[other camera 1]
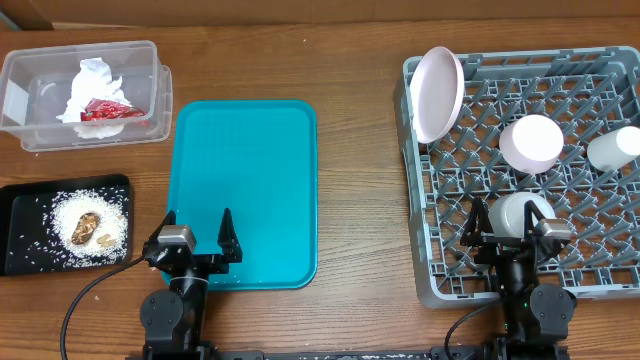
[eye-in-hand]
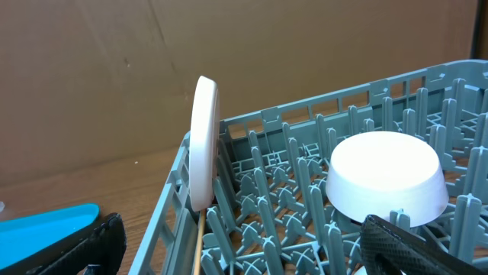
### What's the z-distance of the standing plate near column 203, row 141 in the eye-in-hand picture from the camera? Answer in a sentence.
I'd say 262 millimetres.

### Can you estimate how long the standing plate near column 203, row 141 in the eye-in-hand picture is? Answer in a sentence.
That's around 161 millimetres.

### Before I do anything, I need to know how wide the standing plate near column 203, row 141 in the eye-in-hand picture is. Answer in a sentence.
I'd say 30 millimetres.

